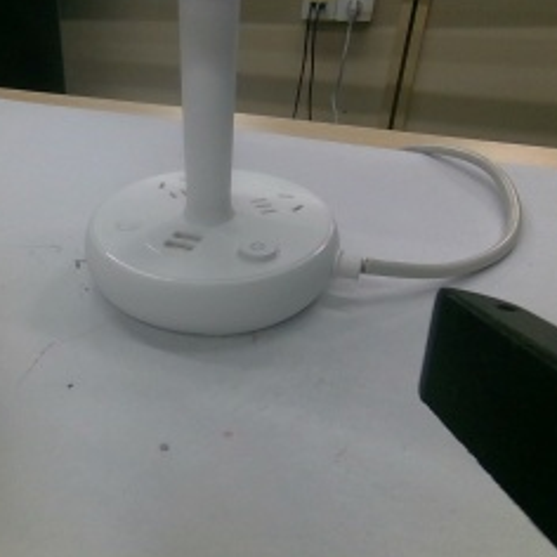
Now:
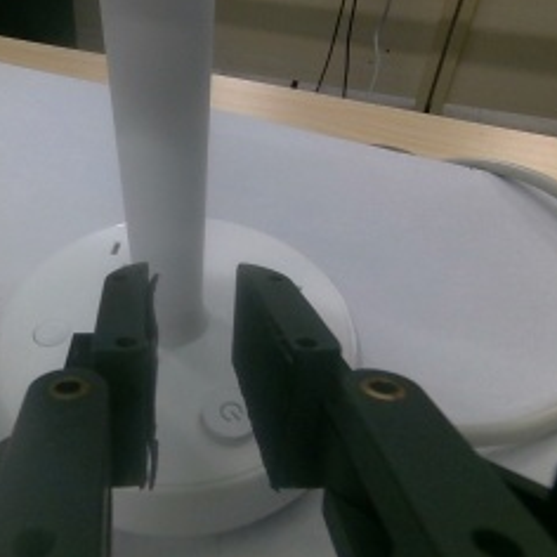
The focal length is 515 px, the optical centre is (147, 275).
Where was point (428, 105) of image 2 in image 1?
hidden
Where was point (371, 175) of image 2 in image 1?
[335, 157]
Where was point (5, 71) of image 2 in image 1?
[36, 108]
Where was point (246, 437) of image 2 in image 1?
[271, 255]
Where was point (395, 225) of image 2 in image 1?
[355, 183]
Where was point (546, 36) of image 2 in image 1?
[476, 95]
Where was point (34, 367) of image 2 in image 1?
[121, 240]
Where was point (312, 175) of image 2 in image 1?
[292, 159]
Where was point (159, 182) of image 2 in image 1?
[208, 99]
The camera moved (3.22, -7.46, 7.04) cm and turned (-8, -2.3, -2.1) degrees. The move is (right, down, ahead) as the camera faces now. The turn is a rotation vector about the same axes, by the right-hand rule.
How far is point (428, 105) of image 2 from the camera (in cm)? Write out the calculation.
Match in image 1: hidden, so can't triangulate
Depth ≈ 124.0 cm
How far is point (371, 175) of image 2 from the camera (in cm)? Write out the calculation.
Match in image 1: (335, 157)
Lens distortion: small
Corrected for the turn = (335, 157) rotated by (8, 2.3, 2.1) degrees = (373, 84)
Disparity in y = 84 − 175 = -91 px
Pixels from centre = 84 − 275 = -191 px
Depth = (focal length × move down − pixels from centre × move ahead) ÷ disparity = (515 × (-7.46) − (-191) × 7.04) ÷ (-91) = (-3841.9 − (-1344.64)) ÷ (-91) = -2497.26 ÷ (-91) = 27.4 cm
